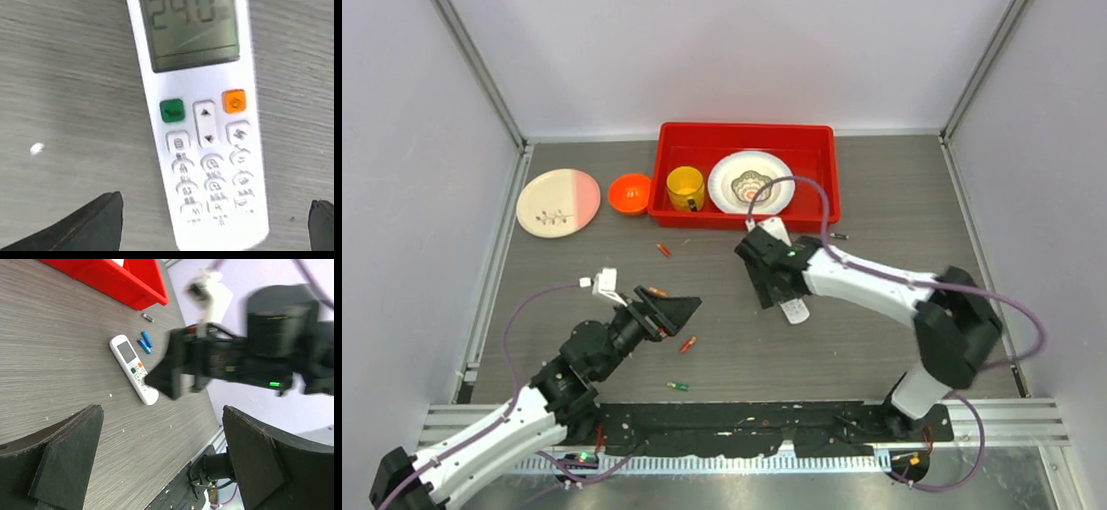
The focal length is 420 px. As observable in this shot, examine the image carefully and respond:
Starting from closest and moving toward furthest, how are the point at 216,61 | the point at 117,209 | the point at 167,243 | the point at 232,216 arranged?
the point at 117,209 < the point at 216,61 < the point at 232,216 < the point at 167,243

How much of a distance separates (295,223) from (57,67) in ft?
0.478

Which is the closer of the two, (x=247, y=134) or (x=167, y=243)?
(x=247, y=134)

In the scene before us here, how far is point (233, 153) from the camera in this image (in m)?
0.181

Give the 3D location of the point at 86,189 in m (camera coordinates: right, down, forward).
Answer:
(-0.037, 0.031, 0.206)

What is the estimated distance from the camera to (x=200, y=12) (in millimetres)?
165

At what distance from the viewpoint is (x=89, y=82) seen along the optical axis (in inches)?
7.46

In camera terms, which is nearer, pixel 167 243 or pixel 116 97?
pixel 116 97

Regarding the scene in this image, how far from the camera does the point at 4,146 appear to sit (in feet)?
0.638

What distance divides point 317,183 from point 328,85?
0.054m

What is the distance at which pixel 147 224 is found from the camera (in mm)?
215

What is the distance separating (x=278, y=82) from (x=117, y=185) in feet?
0.300

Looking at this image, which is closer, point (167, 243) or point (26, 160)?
point (26, 160)

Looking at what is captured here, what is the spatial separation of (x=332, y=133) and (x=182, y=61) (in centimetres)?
9.3

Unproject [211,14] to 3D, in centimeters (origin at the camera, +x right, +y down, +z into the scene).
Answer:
(1.7, -4.3, 16.6)

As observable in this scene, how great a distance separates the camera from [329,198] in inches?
8.79

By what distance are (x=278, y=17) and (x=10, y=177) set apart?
0.140 meters

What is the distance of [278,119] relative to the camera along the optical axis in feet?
0.671

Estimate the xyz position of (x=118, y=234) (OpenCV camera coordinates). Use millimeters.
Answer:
(-17, 38, 150)

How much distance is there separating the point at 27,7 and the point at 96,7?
26mm

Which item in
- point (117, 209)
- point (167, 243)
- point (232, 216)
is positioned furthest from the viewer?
point (167, 243)

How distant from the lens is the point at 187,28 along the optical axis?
0.167 m

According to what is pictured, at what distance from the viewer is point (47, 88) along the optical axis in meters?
0.188
